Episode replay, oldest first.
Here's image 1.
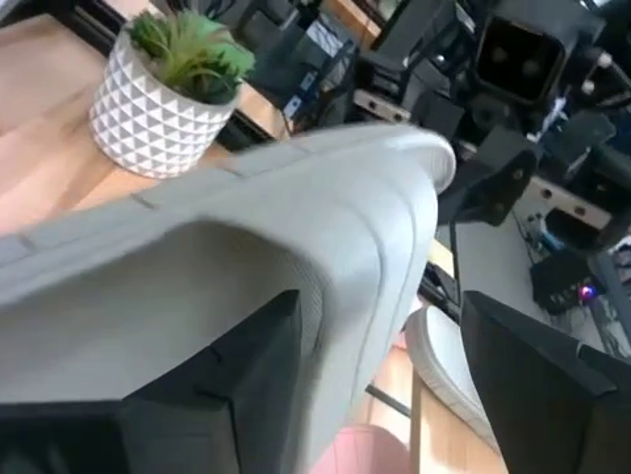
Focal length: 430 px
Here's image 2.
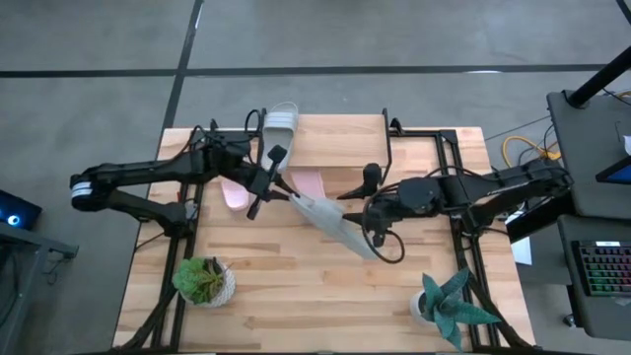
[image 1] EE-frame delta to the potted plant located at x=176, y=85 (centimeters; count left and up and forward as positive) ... (18.7, 4.5, 35.7)
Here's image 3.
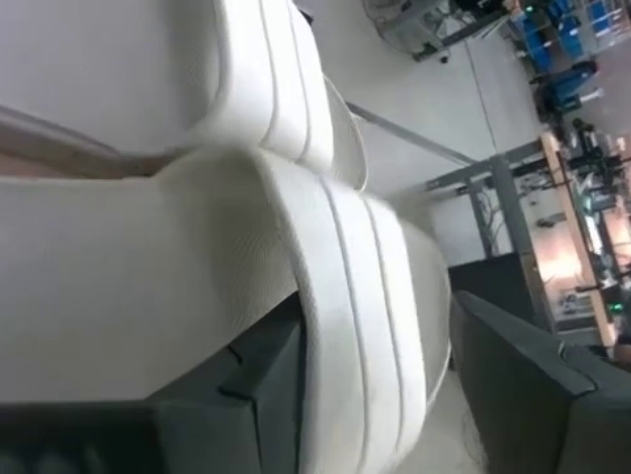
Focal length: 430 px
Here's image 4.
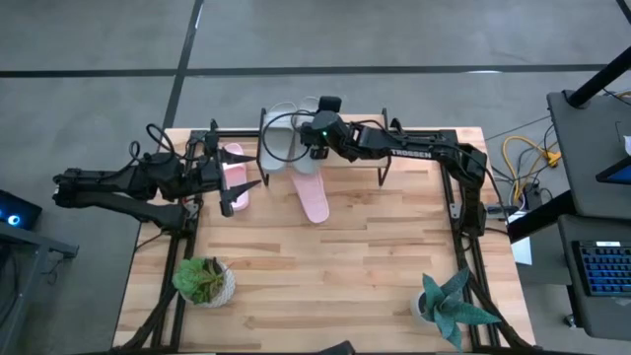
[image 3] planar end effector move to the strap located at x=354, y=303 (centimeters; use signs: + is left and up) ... (1.0, 0.7)
